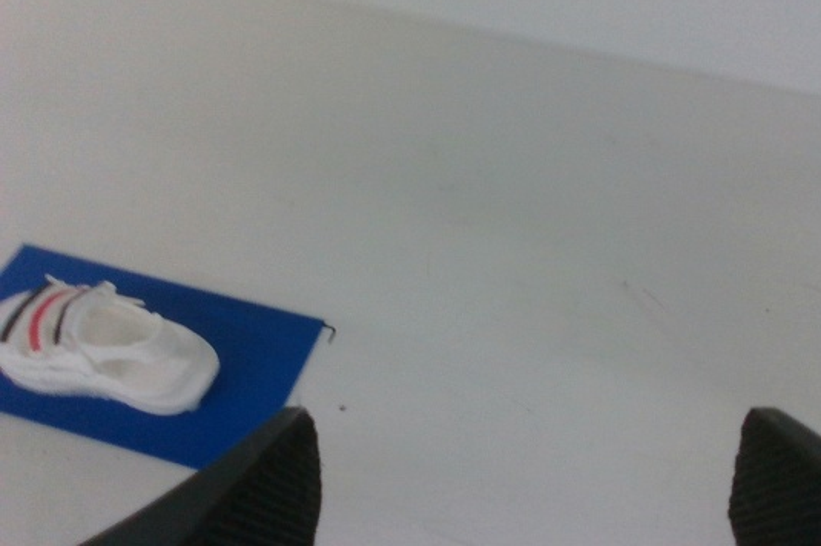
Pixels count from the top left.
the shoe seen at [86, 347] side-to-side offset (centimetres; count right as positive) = -20.8
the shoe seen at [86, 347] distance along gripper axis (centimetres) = 21.0
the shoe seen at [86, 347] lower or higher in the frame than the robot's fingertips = higher
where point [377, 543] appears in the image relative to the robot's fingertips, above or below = below
